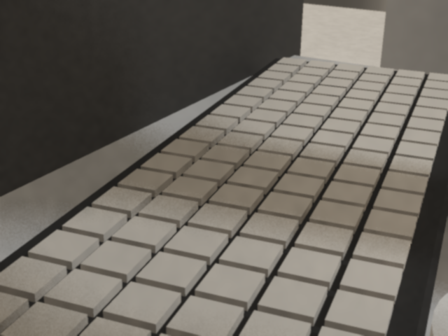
1. Could you work out the distance between the keyboard at (257, 218) and the spot at (392, 166), in inches? Leave out the unit.
3.0
2. The spot at (158, 139) closer than 8 inches to the lens?
No
3. The spot at (92, 96) or the spot at (392, 166): which one is farther away from the camera?
spot at (92, 96)
